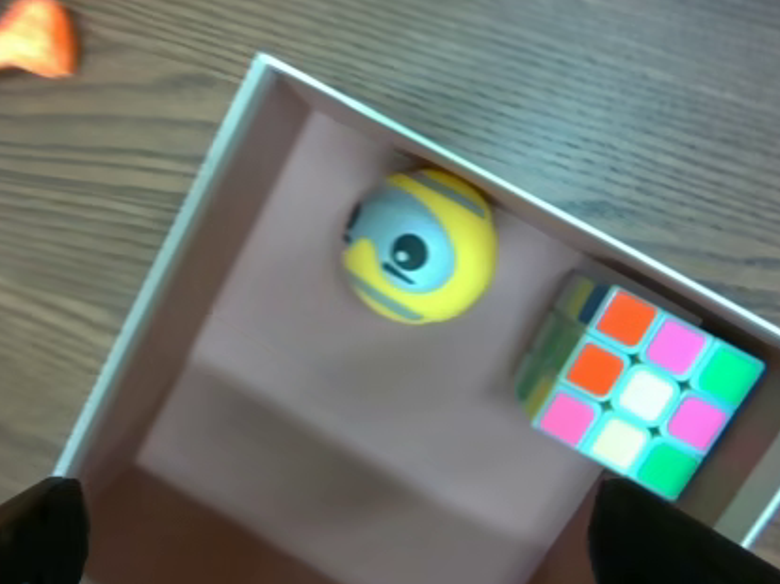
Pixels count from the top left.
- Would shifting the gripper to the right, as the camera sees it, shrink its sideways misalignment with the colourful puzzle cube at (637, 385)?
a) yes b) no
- a
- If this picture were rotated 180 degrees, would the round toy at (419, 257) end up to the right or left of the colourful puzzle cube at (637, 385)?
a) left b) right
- b
